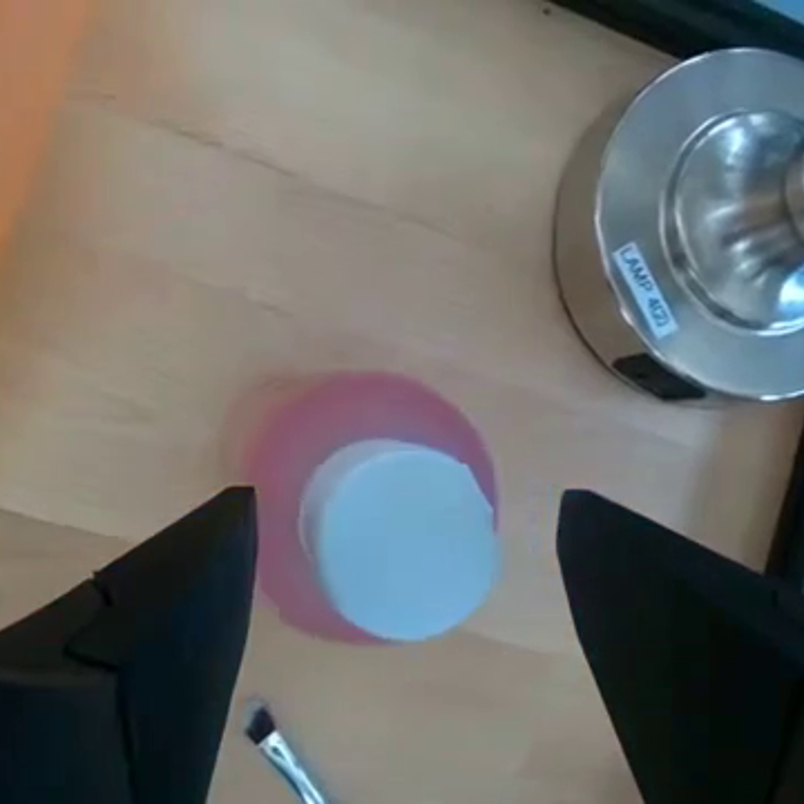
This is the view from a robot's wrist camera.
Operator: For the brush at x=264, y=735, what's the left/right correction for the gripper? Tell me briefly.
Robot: Roughly 4 centimeters to the left.
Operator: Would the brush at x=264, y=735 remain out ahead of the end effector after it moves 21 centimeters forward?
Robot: nope
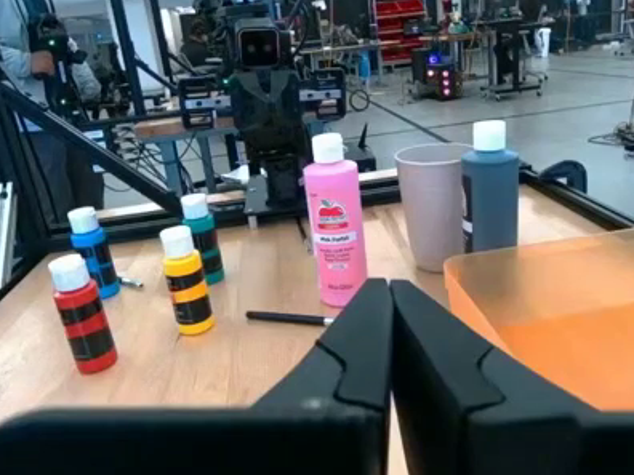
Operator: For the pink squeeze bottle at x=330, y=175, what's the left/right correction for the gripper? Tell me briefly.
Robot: Roughly 2 centimeters to the left.
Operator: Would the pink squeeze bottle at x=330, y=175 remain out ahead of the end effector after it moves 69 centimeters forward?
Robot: nope
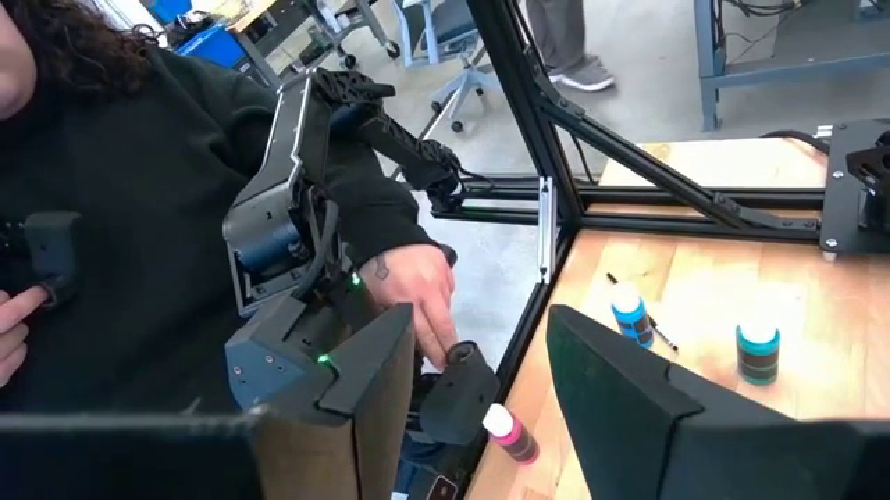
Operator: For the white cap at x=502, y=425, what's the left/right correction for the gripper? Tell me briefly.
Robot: Roughly 5 centimeters to the right.
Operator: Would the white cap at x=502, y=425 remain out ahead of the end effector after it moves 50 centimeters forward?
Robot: nope
